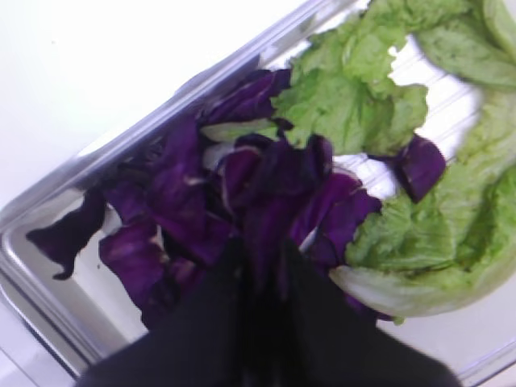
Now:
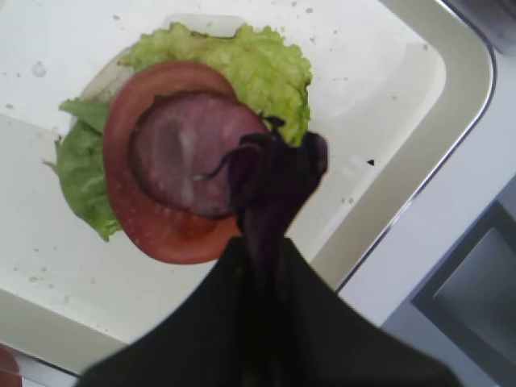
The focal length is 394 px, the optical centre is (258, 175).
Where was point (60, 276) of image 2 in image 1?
out of view
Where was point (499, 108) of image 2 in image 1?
out of view
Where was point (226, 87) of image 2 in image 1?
out of view
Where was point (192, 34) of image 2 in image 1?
out of view
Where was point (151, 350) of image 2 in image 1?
on the gripper
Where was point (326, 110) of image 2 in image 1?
out of view
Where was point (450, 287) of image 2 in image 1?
out of view
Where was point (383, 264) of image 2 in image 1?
out of view
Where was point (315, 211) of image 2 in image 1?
out of view
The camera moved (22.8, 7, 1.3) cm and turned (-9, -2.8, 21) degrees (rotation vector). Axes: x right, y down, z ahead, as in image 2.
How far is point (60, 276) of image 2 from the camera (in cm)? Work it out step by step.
Match in image 1: out of view, so can't triangulate
Depth by eye ~ 21.9 cm
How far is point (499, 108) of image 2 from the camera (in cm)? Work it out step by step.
Match in image 1: out of view, so can't triangulate
Depth by eye ~ 21.6 cm
